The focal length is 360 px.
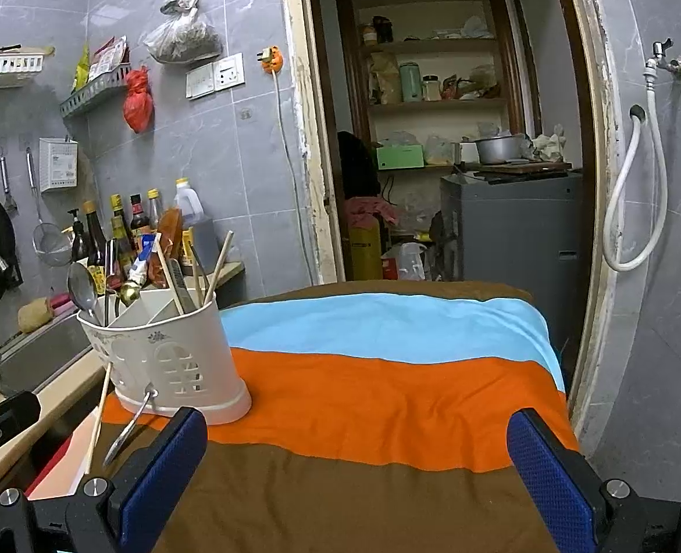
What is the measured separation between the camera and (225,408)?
328mm

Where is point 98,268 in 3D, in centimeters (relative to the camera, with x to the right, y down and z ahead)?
(-63.4, -3.5, 78.3)

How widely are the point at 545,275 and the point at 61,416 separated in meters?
1.362

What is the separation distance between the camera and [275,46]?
0.722m

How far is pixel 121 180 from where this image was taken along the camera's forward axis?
3.073 feet

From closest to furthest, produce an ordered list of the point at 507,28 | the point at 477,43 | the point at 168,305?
the point at 168,305 < the point at 507,28 < the point at 477,43

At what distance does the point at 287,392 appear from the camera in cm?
35.9

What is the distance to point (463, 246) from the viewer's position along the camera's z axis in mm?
1132

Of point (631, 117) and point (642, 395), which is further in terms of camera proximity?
point (642, 395)

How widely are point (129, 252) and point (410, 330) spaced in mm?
845

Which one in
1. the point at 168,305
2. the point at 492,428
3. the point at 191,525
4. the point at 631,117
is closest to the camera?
the point at 191,525

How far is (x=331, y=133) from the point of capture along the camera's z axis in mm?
871

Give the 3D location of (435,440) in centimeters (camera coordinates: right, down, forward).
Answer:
(8.0, 13.6, 27.0)

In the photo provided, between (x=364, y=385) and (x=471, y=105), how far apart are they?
1.977 meters

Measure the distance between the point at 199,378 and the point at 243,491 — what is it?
12.0cm

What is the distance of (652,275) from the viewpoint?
622 mm

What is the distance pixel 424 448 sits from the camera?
0.861 feet

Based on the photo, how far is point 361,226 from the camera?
171.9cm

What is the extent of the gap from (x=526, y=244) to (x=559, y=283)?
202 millimetres

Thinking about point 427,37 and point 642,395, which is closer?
point 642,395

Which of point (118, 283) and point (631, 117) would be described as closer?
point (631, 117)

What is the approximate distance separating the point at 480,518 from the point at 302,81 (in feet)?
2.839

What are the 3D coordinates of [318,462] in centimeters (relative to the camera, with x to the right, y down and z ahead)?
(-1.9, 15.0, 26.2)
